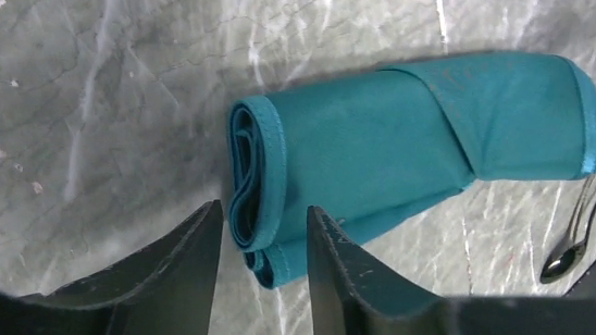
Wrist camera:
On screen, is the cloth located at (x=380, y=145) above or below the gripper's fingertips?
above
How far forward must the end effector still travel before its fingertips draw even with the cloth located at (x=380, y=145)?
4.4 cm
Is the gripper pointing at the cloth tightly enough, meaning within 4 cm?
nope
